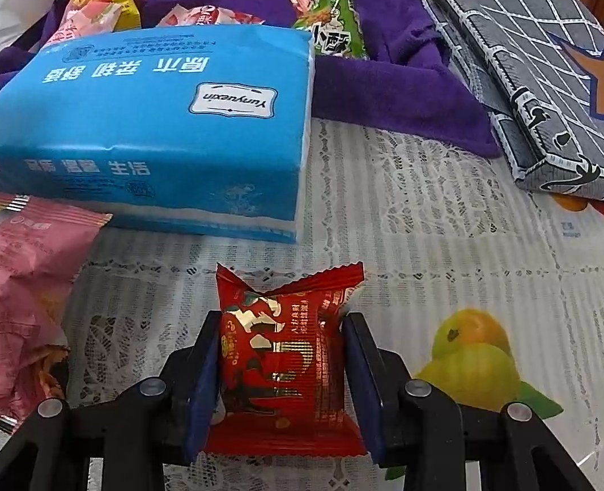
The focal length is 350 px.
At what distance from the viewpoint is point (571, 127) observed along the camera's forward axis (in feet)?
0.513

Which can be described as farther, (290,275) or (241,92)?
(290,275)

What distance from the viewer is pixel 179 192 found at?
11.2 cm

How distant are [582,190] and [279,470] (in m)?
0.211

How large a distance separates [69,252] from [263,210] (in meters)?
0.067

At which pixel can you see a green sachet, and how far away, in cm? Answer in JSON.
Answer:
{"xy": [335, 16], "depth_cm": 17.4}

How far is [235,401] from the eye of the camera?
96mm

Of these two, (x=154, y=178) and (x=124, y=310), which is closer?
(x=154, y=178)

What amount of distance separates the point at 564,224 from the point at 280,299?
173mm

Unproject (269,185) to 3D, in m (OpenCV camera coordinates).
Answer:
(-0.010, -0.018, 0.104)

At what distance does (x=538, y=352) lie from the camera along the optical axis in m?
0.127

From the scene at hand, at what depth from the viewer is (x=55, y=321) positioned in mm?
93

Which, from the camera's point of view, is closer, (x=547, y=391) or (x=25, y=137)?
(x=25, y=137)

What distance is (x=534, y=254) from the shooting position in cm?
15.2

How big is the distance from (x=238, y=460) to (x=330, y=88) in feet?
0.567

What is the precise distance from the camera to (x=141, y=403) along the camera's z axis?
2.70 inches

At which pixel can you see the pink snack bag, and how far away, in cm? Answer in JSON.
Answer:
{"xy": [17, 290], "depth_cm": 8.0}

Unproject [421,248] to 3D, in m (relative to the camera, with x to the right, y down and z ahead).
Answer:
(0.054, 0.001, 0.150)

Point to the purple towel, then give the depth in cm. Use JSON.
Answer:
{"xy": [391, 90], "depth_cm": 16.5}

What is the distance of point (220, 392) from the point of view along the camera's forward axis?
0.098 meters

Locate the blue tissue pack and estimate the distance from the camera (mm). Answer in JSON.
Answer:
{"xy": [147, 130], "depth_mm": 99}

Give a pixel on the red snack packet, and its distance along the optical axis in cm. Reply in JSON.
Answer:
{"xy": [281, 357], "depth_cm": 9.8}
